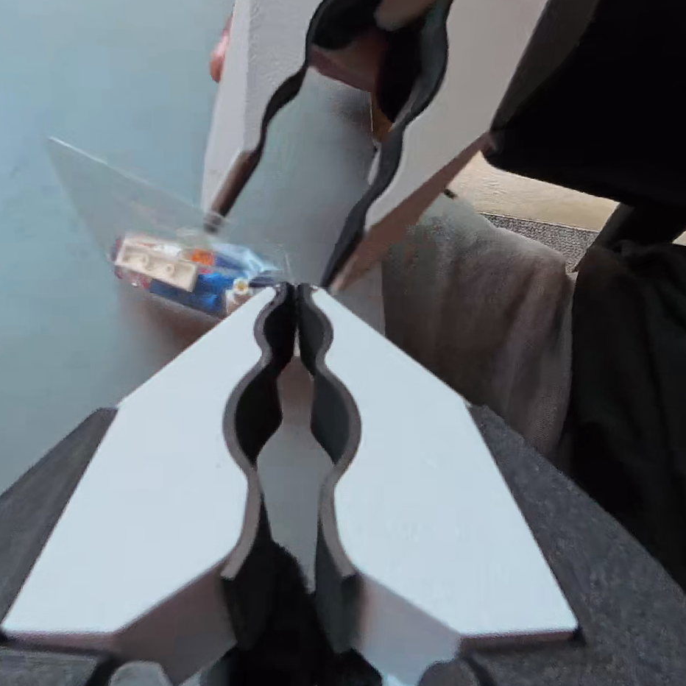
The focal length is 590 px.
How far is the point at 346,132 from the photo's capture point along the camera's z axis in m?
0.265

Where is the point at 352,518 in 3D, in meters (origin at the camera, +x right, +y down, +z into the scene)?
(0.001, 0.023, 0.077)

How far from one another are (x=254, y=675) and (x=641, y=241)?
438mm

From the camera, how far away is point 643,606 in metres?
0.069

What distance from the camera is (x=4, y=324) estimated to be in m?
0.183

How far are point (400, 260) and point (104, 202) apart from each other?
0.737 ft

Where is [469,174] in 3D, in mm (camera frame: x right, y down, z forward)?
(278, -374, 1354)

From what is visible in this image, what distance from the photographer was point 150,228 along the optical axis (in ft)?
0.504

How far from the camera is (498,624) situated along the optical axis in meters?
0.066

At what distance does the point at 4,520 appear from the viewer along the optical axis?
7.3cm

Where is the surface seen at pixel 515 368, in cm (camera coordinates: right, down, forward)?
(10.9, 1.7, 38.6)

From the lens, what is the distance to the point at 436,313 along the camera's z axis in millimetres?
390

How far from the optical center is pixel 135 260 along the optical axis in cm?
15.3

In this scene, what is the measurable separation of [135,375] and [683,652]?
6.39 inches

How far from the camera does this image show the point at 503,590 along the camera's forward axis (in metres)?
0.069
